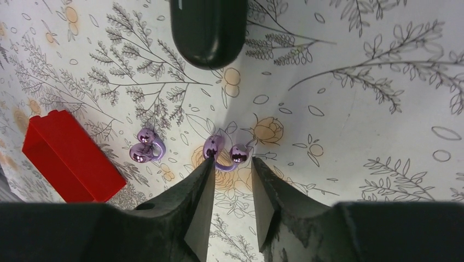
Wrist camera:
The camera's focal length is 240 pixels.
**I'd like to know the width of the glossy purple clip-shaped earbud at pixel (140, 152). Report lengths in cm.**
2 centimeters

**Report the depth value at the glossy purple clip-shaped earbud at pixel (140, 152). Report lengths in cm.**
19 centimeters

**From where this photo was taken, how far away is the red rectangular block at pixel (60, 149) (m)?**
0.21 meters

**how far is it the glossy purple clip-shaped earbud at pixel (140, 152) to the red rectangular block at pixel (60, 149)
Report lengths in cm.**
9 centimeters

